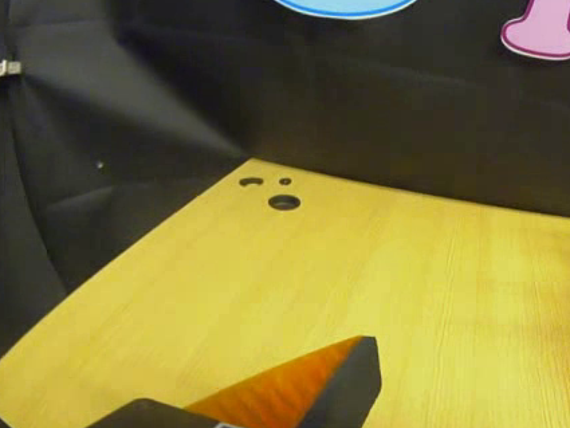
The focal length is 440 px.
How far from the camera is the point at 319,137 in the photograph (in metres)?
0.75

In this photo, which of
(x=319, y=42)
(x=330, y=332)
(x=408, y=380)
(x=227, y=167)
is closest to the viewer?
(x=408, y=380)

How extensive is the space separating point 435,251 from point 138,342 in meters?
0.44

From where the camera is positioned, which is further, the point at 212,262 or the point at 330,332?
the point at 212,262

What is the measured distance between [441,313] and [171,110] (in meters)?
0.62

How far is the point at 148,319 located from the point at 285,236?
259 millimetres

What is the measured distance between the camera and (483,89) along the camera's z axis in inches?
21.99

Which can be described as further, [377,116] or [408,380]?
[377,116]

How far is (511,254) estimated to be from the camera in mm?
584

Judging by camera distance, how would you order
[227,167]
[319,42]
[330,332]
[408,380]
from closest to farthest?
[408,380], [330,332], [319,42], [227,167]

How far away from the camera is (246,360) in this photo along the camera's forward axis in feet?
1.42

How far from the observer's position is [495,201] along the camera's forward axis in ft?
2.25

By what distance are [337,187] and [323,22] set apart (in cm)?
33.8

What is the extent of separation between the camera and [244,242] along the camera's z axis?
632mm

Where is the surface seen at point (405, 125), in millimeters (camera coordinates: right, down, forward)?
(191, -162, 657)

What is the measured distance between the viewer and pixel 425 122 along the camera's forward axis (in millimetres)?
638

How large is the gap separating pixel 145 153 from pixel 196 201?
194mm

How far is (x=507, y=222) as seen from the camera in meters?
0.67

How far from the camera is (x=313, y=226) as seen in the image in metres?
0.68

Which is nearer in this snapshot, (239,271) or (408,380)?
(408,380)

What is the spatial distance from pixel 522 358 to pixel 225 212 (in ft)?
1.63

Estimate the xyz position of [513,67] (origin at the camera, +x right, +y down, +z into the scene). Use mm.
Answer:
(316, -240, 516)

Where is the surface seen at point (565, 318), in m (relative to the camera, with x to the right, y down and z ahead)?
(0.334, 0.166, 0.445)
